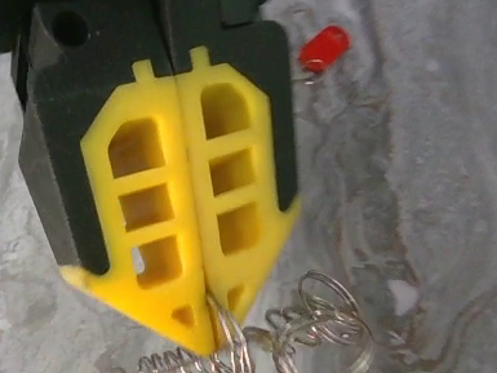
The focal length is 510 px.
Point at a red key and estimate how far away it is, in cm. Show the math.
Pixel: (325, 47)
Edges: (314, 36), (335, 61)
Size in pixels = √((335 − 314)² + (61 − 36)²) = 33 px
True size ≈ 2.3 cm
Depth = focal length × true size / size in pixels = 510 × 2.3 / 33 = 35.5 cm
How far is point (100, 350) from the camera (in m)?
0.28
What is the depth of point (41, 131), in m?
0.08
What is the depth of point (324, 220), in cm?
31.5
